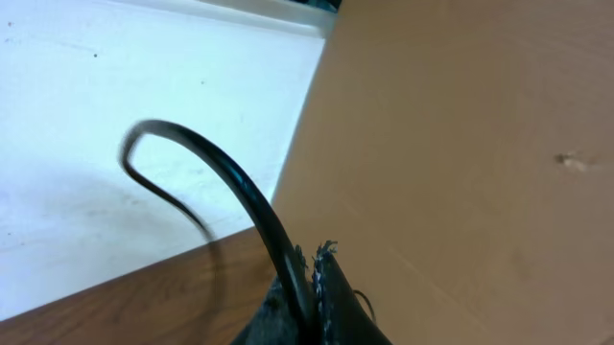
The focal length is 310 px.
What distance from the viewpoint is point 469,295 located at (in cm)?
34.0

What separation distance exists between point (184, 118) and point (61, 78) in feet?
0.401

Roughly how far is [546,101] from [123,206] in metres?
0.447

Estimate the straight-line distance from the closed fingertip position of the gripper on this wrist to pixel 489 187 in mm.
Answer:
277

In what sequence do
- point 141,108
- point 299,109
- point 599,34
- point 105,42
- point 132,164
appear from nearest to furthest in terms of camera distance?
point 599,34 < point 105,42 < point 141,108 < point 132,164 < point 299,109

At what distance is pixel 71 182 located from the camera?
312mm

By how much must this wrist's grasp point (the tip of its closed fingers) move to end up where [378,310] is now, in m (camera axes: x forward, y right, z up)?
(0.343, 0.105, -0.163)

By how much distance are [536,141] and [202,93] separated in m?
0.340

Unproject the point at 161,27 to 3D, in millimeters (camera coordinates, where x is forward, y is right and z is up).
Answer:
(293, -135, 137)

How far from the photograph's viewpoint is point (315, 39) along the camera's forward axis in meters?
0.426

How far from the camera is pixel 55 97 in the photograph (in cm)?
26.6

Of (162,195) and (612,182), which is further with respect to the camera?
(162,195)

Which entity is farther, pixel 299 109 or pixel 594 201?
pixel 299 109

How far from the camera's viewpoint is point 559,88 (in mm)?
251

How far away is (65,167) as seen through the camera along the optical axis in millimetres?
301

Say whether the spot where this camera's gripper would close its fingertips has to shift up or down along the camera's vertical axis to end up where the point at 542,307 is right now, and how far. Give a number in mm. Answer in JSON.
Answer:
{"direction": "down", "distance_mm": 94}

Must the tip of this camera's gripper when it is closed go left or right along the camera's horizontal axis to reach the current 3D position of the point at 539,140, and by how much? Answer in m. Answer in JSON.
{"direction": "right", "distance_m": 0.204}

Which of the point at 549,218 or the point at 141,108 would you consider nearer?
the point at 549,218

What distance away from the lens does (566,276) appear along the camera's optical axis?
272mm

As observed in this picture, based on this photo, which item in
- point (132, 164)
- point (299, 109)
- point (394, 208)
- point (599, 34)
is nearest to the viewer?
point (599, 34)

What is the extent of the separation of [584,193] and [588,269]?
0.067 metres

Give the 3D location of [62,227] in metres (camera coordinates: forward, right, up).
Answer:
(0.333, -0.261, -0.061)

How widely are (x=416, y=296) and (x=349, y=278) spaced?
106 mm

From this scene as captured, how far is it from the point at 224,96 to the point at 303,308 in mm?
353

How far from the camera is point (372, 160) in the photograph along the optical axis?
0.398 m

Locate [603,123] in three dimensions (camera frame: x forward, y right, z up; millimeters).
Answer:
(237, 230, 37)

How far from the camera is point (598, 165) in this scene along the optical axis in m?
0.243
